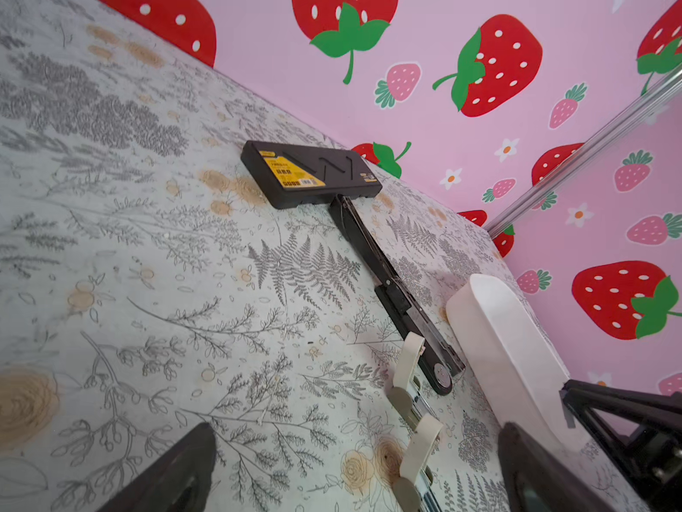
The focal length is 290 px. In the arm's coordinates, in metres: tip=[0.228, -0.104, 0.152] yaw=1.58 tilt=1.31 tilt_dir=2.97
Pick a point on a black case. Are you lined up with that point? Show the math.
Black case: pixel (340, 168)
Where the gripper would land if lowered vertically: (219, 510)
Gap right in the image: about 0.048 m
Gap up in the image: about 0.416 m
Image right, in the arm's axes = (cos(yaw), sin(yaw)) = (cos(1.58), sin(1.58)) = (-0.009, 1.000)
Image up, in the arm's axes = (-sin(yaw), cos(yaw)) = (-1.000, -0.009)
Move = gap right * image right + gap up * image up = 0.048 * (-0.009, 1.000) + 0.416 * (-1.000, -0.009) = (-0.416, 0.044) m
Goal = tip + move = (0.228, -0.104) + (-0.416, 0.044) = (-0.188, -0.060) m
Distance to move = sqrt((-0.416)^2 + 0.044^2) = 0.418 m
Lined up (within 0.02 m)? 0.418 >= 0.02, so no
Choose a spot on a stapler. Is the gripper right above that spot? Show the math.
Stapler: pixel (441, 364)
Where the gripper would land if lowered vertically: (219, 510)
Gap right in the image: about 0.228 m
Gap up in the image: about 0.155 m
Image right, in the arm's axes = (cos(yaw), sin(yaw)) = (cos(1.58), sin(1.58)) = (-0.009, 1.000)
Image up, in the arm's axes = (-sin(yaw), cos(yaw)) = (-1.000, -0.009)
Move = gap right * image right + gap up * image up = 0.228 * (-0.009, 1.000) + 0.155 * (-1.000, -0.009) = (-0.157, 0.227) m
Goal = tip + move = (0.228, -0.104) + (-0.157, 0.227) = (0.071, 0.123) m
Distance to move = sqrt((-0.157)^2 + 0.227^2) = 0.276 m
Lined up (within 0.02 m)? 0.276 >= 0.02, so no
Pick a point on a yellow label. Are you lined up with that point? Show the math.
Yellow label: pixel (294, 179)
Where the gripper would land if lowered vertically: (219, 510)
Gap right in the image: about -0.018 m, after correcting for the viewing angle (in raw pixels, the point is right of the landing spot)
Gap up in the image: about 0.314 m
Image right, in the arm's axes = (cos(yaw), sin(yaw)) = (cos(1.58), sin(1.58)) = (-0.009, 1.000)
Image up, in the arm's axes = (-sin(yaw), cos(yaw)) = (-1.000, -0.009)
Move = gap right * image right + gap up * image up = -0.018 * (-0.009, 1.000) + 0.314 * (-1.000, -0.009) = (-0.314, -0.021) m
Goal = tip + move = (0.228, -0.104) + (-0.314, -0.021) = (-0.086, -0.125) m
Distance to move = sqrt((-0.314)^2 + (-0.021)^2) = 0.315 m
Lined up (within 0.02 m)? 0.315 >= 0.02, so no
